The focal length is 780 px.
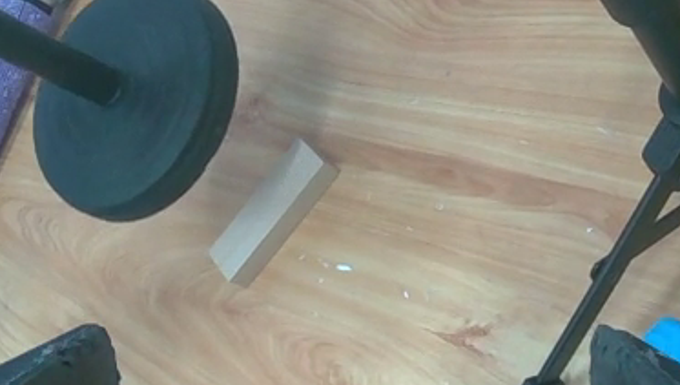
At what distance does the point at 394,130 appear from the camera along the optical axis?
369mm

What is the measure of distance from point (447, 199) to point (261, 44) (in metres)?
0.17

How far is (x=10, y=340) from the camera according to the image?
50.9 cm

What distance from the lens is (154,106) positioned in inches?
13.29

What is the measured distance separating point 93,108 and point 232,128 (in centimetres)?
10.3

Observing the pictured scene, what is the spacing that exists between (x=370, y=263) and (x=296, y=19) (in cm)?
16.4

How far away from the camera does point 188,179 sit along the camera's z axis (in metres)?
0.34

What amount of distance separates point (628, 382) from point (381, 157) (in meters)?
0.26

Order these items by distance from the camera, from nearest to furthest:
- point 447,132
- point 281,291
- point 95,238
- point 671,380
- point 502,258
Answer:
point 671,380 → point 502,258 → point 447,132 → point 281,291 → point 95,238

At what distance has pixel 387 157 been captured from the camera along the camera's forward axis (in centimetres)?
36.6

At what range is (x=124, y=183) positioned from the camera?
0.34 meters

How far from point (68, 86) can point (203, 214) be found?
0.12m

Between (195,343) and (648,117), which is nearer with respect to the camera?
(648,117)

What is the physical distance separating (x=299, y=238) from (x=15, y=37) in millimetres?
152

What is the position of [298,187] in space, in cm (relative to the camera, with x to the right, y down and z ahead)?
(-2.0, -0.2, 37.8)

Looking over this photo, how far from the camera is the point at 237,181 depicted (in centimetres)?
42.5

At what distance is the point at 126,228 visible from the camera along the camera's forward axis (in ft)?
1.55

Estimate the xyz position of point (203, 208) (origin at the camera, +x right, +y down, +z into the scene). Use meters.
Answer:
(-0.074, 0.010, 0.434)

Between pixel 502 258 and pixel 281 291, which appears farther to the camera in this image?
pixel 281 291

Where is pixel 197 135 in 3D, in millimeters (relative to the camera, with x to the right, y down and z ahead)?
(-58, -23, 328)

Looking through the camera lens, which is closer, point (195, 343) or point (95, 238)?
point (195, 343)

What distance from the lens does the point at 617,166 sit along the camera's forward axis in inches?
11.53

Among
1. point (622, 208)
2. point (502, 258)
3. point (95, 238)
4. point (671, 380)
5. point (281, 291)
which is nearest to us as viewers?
point (671, 380)
